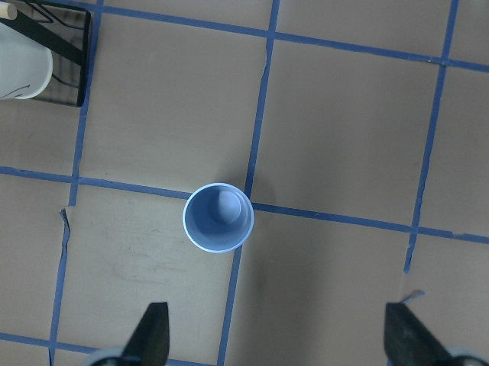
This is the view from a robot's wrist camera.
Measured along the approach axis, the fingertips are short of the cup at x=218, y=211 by thirty-four centimetres.
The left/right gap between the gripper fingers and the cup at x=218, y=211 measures five centimetres left.
